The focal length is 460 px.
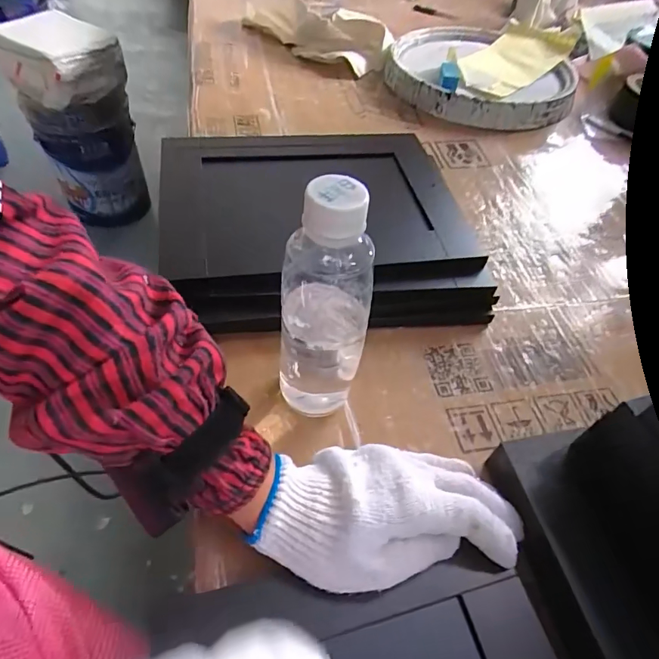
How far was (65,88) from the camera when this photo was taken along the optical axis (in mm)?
1174

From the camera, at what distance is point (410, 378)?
37.8 cm

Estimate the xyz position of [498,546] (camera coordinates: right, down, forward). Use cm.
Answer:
(10.1, 13.0, 27.3)

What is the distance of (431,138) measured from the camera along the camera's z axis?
0.60 m

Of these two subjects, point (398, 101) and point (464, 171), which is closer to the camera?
point (464, 171)

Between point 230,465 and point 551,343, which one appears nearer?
point 230,465

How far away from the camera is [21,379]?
221mm

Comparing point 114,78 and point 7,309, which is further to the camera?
point 114,78

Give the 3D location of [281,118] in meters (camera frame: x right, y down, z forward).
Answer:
(-0.066, -0.290, 0.628)

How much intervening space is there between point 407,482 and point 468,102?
0.53 meters

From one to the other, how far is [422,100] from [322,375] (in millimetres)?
475

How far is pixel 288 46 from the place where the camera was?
72.7 cm

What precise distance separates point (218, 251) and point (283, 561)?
0.43 m

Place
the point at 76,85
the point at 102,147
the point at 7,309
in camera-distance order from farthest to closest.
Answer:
the point at 102,147 > the point at 76,85 > the point at 7,309

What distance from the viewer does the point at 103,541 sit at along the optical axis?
1006 mm

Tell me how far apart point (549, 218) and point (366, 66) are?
15.29 inches

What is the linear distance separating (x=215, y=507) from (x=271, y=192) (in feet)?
1.19

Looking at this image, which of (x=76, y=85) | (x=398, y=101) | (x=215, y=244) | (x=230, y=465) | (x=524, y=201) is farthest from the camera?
(x=76, y=85)

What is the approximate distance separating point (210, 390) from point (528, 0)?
0.91 metres

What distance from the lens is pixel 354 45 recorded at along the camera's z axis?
0.69 metres

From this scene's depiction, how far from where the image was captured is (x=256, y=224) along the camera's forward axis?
0.56 m

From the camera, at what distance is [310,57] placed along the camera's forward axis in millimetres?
700

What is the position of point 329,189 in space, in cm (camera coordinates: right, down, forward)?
(0.0, -6.9, 22.4)
